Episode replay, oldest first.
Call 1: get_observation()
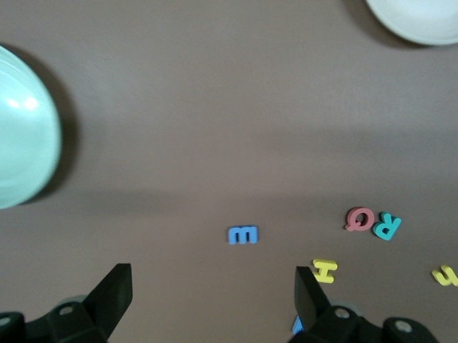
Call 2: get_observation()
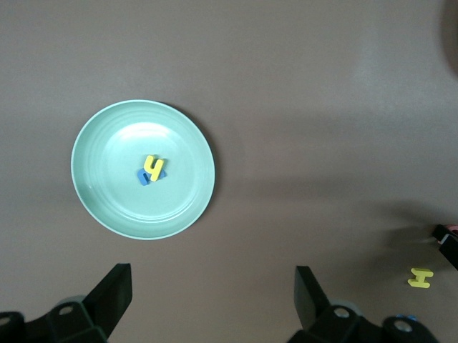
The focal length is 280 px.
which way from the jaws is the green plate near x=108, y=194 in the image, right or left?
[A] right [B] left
B
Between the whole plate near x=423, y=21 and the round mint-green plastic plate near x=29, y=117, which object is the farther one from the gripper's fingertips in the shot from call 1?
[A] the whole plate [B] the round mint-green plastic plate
A
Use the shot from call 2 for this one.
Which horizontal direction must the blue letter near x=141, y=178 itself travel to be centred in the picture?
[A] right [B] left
A
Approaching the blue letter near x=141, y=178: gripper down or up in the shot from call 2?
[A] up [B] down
A
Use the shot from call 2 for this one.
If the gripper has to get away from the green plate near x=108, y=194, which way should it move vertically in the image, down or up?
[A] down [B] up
A
